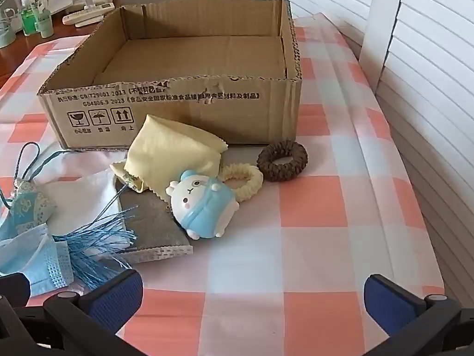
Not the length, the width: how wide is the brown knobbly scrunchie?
Roughly 4.7 centimeters

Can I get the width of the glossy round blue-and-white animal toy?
Roughly 4.5 centimeters

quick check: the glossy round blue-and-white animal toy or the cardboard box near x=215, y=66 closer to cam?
The glossy round blue-and-white animal toy

